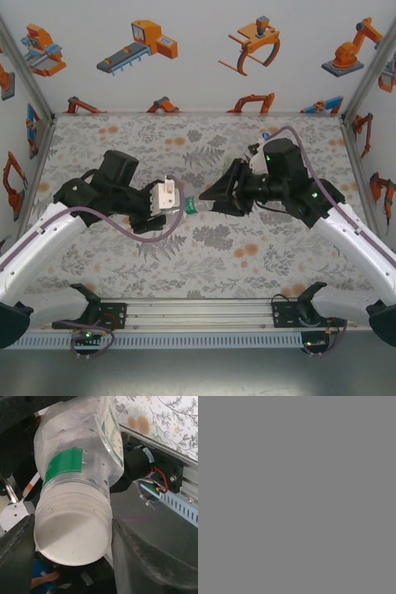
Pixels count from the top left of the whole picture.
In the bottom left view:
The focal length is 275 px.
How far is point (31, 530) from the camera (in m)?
0.130
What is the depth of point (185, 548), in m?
0.579
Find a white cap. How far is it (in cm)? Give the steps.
Location: (72, 538)
Edges: (73, 482), (73, 565)
Size in pixels = 565 - 482 = 83 px
Real size ≈ 4.2 cm
Depth = focal length · real size / size in pixels = 275 · 4.2 / 83 = 13.9 cm
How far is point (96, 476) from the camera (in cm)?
15.3
